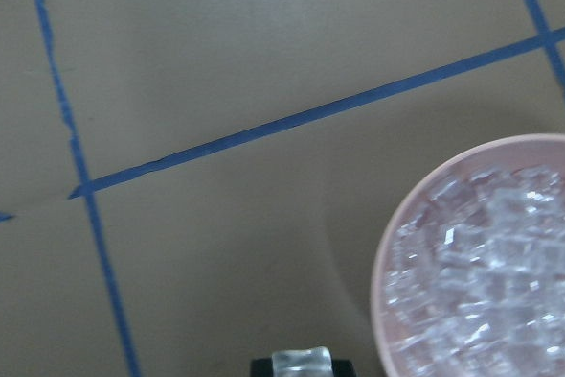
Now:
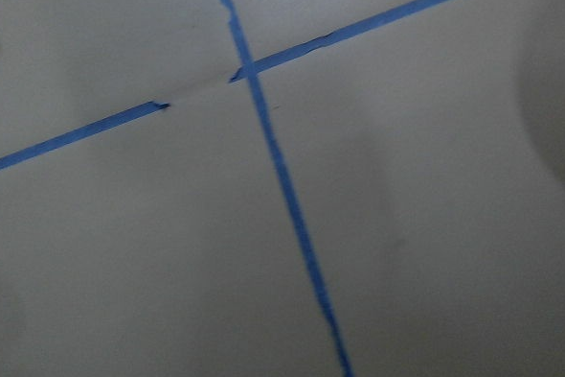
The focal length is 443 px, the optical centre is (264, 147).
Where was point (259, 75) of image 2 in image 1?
[95, 194]
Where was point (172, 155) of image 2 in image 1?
[13, 267]
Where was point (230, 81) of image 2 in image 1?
[68, 198]
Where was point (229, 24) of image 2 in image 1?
[70, 143]
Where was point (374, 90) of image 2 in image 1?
[199, 215]
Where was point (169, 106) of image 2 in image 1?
[13, 217]
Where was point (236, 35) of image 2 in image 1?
[76, 155]
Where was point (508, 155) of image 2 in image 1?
[315, 285]
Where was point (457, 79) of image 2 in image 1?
[273, 209]
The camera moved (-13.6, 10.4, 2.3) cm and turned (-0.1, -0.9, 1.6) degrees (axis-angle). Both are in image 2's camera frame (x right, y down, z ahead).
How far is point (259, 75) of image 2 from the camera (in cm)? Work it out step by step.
Match in image 1: (95, 194)
Lens distortion: small
Without the rotation = (95, 194) rotated by (0.1, 0.9, -1.6) degrees = (104, 198)
Shift in x = 104 − 259 = -155 px
Pixels from centre = 104 − 264 = -160 px
Depth = (focal length × move right − pixels from centre × move ahead) ÷ shift = (443 × (-13.6) − (-160) × 2.3) ÷ (-155) = (-6024.8 − (-368)) ÷ (-155) = -5656.8 ÷ (-155) = 36.5 cm
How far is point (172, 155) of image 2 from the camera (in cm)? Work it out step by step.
Match in image 1: (13, 267)
Lens distortion: small
Without the rotation = (13, 267) rotated by (0.1, 0.9, -1.6) degrees = (26, 272)
Shift in x = 26 − 172 = -146 px
Pixels from centre = 26 − 264 = -238 px
Depth = (focal length × move right − pixels from centre × move ahead) ÷ shift = (443 × (-13.6) − (-238) × 2.3) ÷ (-146) = (-6024.8 − (-547.4)) ÷ (-146) = -5477.4 ÷ (-146) = 37.5 cm
